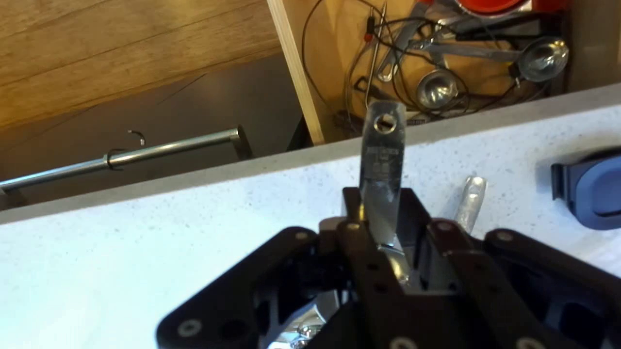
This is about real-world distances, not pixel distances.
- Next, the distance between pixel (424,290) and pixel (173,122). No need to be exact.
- Around 58 cm.
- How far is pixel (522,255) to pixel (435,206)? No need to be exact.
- My estimate is 18 cm.
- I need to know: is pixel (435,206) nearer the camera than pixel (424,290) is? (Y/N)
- N.
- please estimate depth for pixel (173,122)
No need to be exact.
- Roughly 62 cm.
